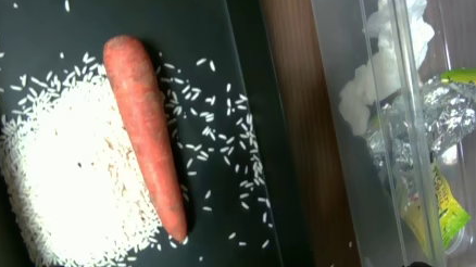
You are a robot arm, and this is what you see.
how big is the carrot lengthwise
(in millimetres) It's 137 mm long.
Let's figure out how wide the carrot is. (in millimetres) Maybe 24 mm.
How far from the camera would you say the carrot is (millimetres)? 218 mm.
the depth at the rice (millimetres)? The depth is 232 mm.
